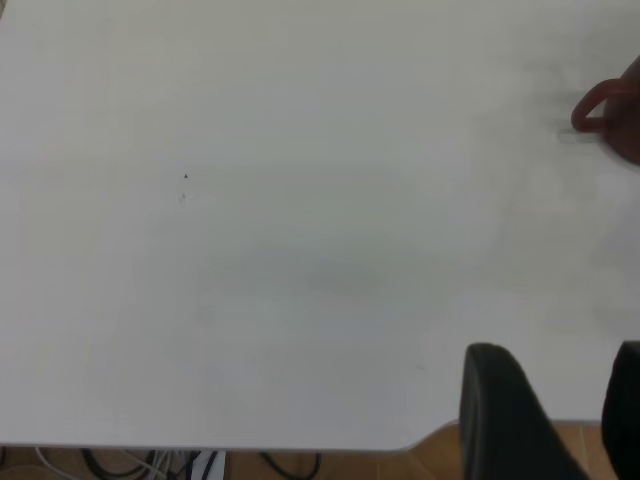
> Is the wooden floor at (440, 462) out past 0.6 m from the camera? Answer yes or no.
Yes.
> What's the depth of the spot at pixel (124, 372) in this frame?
About 0.485 m.
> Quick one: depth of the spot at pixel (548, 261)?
About 0.515 m.
